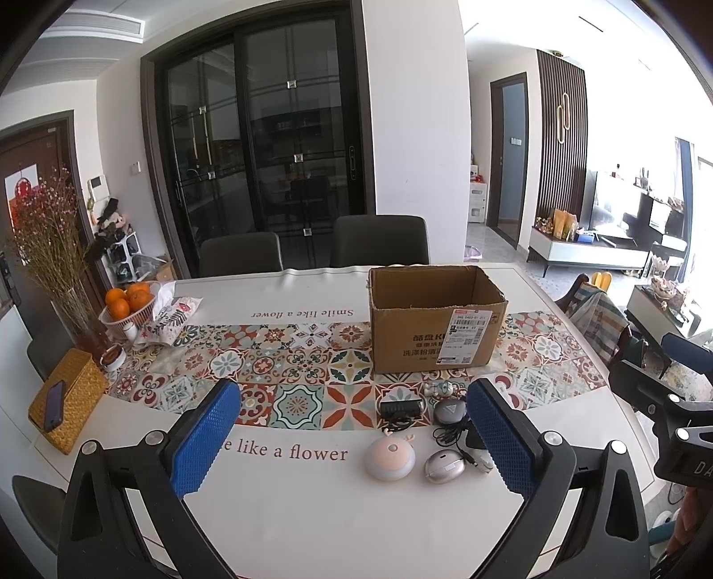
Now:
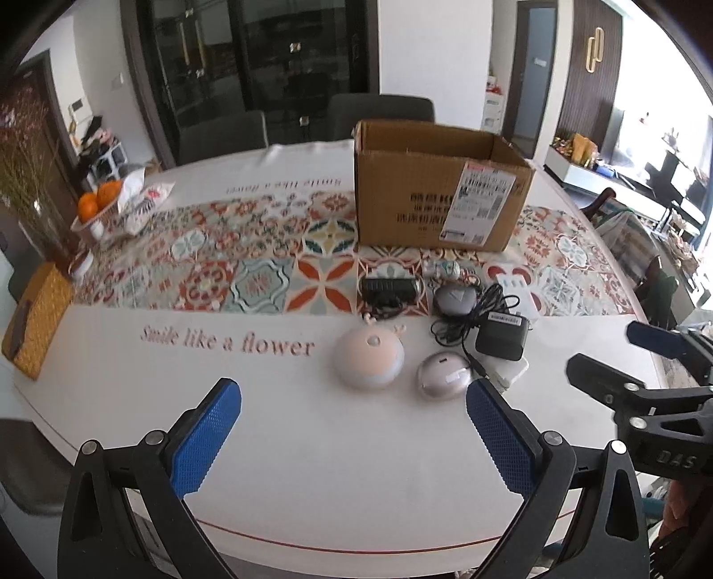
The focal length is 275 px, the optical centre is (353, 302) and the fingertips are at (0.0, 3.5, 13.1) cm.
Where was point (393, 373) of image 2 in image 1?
[408, 468]
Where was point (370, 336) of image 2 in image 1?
[390, 444]
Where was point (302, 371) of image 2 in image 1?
[340, 471]
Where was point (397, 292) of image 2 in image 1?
[406, 411]
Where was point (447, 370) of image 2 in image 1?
[446, 462]
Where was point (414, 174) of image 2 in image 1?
[416, 322]
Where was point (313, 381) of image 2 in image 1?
[348, 478]
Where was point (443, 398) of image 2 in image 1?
[444, 481]
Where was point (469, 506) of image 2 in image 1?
[469, 552]
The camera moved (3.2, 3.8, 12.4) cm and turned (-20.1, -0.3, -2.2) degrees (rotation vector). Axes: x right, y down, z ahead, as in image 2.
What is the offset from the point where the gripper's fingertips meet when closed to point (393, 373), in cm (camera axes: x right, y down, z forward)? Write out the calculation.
Match in image 1: (408, 468)
Lens distortion: too large to triangulate
Depth by eye: about 26.4 cm
Right of the camera: about 4.0 cm
Down from the camera: about 7.0 cm
From the fingertips = (right, down, depth) - fingertips = (4.0, 7.0, 26.4) - (0.0, 3.5, 13.1) = (4.0, 3.5, 13.3) cm
Between the fingers? no
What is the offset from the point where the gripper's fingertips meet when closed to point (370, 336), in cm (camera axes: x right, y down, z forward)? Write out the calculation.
Match in image 1: (390, 444)
Lens distortion: too large to triangulate
Depth by eye: about 27.9 cm
Right of the camera = (x - centre x) * depth / focal length = (370 - 353) * 27.9 / 275 = 1.7 cm
Down from the camera = (y - centre y) * depth / focal length = (336 - 302) * 27.9 / 275 = 3.4 cm
From the fingertips = (right, down, depth) - fingertips = (1.7, 3.4, 27.9) - (0.0, 3.5, 13.1) = (1.7, -0.1, 14.8) cm
Between the fingers? no
